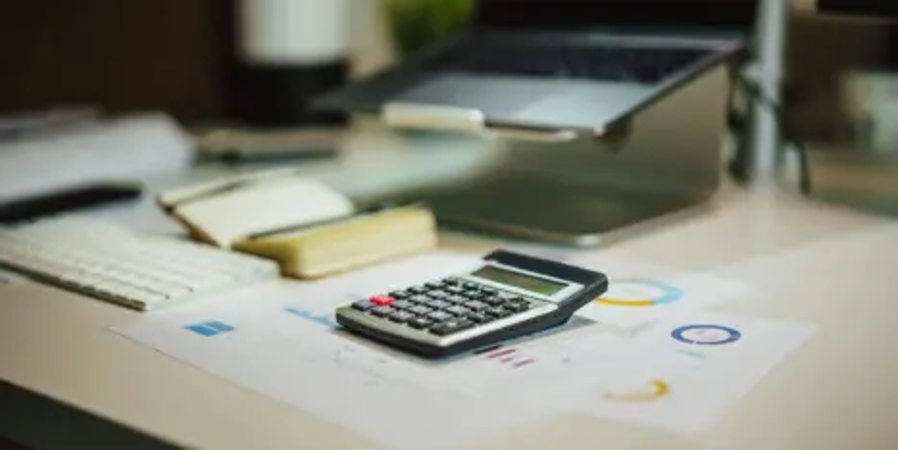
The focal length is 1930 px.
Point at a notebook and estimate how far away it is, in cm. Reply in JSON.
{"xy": [299, 224], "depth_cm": 122.1}
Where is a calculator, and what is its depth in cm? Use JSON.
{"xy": [475, 306], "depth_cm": 103.0}
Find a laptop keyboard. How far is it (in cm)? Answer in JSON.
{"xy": [572, 62], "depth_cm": 137.5}
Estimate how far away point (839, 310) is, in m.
1.070
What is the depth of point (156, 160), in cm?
151.1
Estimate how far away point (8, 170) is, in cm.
142.0
